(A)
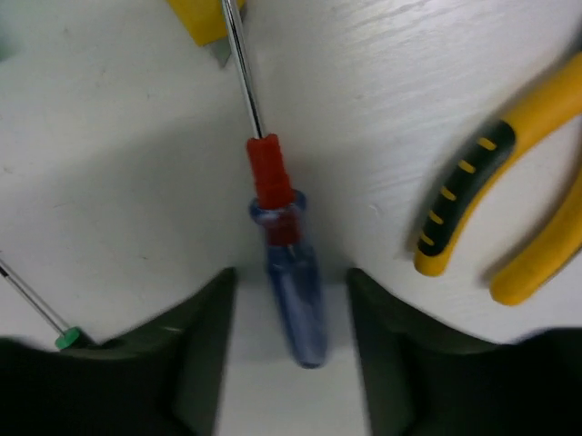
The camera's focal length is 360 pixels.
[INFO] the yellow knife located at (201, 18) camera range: 10.0 cm
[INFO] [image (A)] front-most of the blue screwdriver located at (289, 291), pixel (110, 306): the blue screwdriver located at (289, 291)
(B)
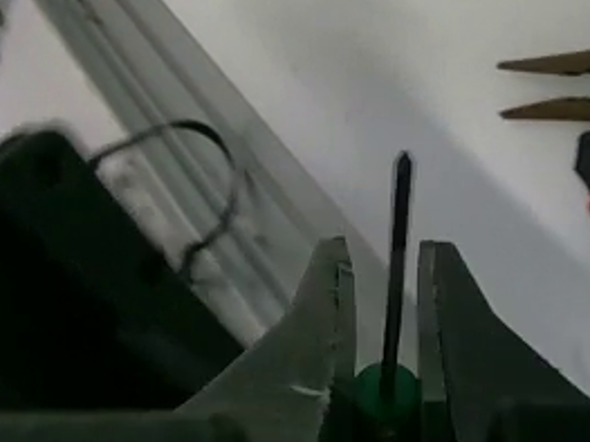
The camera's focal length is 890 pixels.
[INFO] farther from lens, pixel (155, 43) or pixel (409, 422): pixel (155, 43)
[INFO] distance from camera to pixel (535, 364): 9.2 cm
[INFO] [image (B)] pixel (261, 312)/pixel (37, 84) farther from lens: pixel (37, 84)
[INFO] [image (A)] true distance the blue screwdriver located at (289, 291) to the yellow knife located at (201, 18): 9.4 cm
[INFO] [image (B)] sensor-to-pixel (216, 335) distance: 20.4 cm
